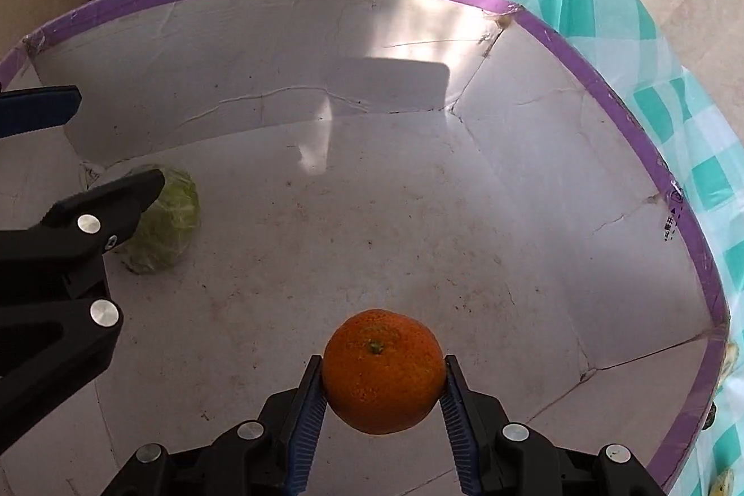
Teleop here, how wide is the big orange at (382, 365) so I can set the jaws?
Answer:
1.5 in
